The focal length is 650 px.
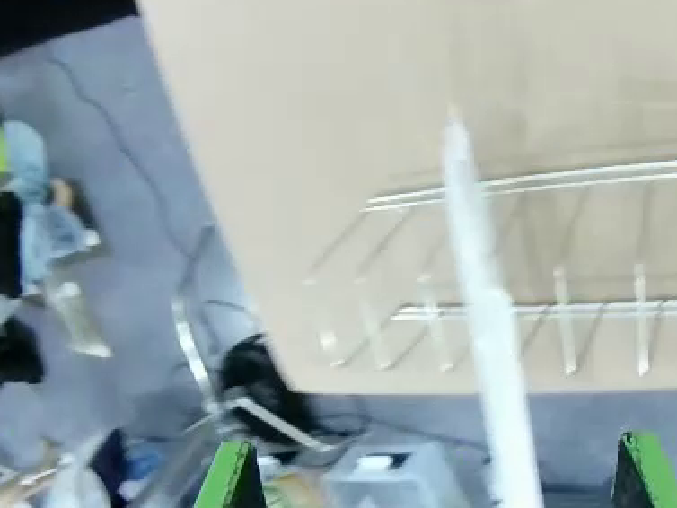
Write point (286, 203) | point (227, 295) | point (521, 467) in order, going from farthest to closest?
point (227, 295), point (286, 203), point (521, 467)

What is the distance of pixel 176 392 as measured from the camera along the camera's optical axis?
223.0cm

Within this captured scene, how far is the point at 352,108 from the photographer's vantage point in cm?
41.9

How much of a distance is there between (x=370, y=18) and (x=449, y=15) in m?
0.051

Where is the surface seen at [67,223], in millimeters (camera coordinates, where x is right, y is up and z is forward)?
(-865, 99, 1949)

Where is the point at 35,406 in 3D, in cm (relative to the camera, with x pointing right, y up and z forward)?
(-152.6, -73.9, 294.3)

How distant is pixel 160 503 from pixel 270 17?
215.7 cm

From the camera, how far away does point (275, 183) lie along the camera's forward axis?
0.479 m

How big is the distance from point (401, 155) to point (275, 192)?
110mm

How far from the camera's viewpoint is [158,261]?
1.934 m

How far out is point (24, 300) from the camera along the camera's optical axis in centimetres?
249.2

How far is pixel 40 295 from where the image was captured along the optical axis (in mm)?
2401

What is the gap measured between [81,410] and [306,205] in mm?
2574

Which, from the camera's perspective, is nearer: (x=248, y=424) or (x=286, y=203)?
(x=286, y=203)

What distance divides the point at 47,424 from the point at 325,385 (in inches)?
114.41

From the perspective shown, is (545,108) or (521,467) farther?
(545,108)

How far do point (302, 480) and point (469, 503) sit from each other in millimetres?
505

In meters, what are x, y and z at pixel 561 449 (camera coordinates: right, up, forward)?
(0.573, -0.512, 1.571)

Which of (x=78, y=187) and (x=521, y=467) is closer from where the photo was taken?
(x=521, y=467)

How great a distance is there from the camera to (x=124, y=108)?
1.727m

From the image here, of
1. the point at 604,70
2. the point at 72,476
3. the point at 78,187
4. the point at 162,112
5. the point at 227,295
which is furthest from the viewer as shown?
the point at 72,476

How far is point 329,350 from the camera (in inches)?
20.88

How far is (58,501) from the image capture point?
2.163 meters
